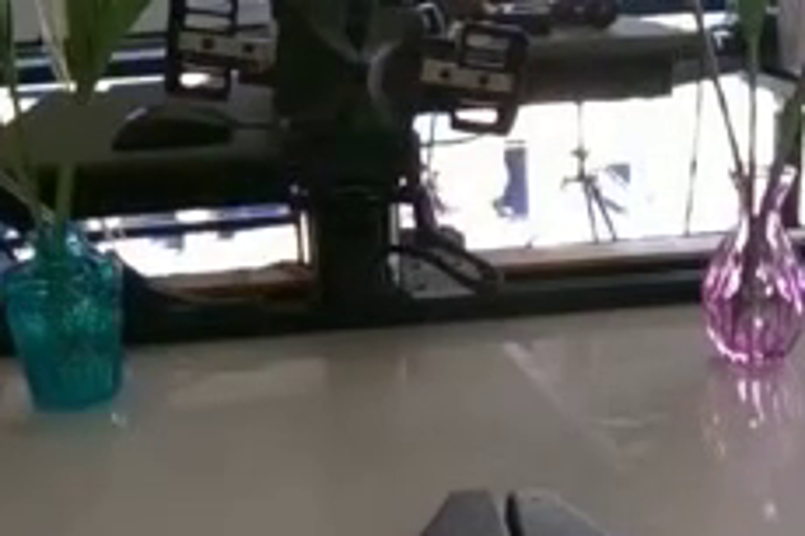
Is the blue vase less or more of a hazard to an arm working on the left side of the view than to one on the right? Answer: More.
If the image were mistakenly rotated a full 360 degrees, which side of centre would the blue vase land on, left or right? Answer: Left.
